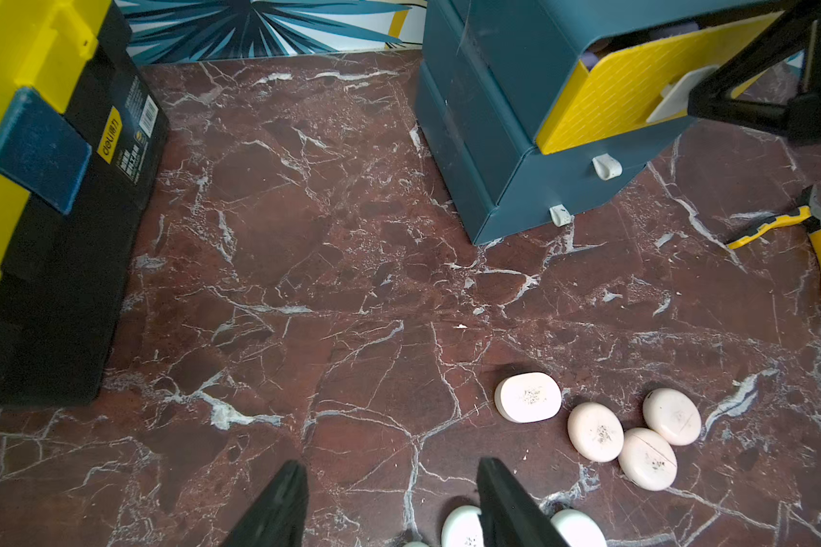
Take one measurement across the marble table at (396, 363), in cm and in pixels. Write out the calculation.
True size ≈ 57.6 cm
Endpoints: (396, 53), (396, 546)
Size in pixels = 546 − 53 = 493 px
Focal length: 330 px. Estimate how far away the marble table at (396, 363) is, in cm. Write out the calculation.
Distance from the camera = focal length × true size ÷ size in pixels = 330 × 57.6 ÷ 493 = 38.6 cm
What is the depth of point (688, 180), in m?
0.440
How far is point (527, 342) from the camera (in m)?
0.351
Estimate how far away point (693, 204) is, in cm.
42.7
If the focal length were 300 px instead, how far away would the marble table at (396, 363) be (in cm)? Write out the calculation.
Distance from the camera = focal length × true size ÷ size in pixels = 300 × 57.6 ÷ 493 = 35.1 cm
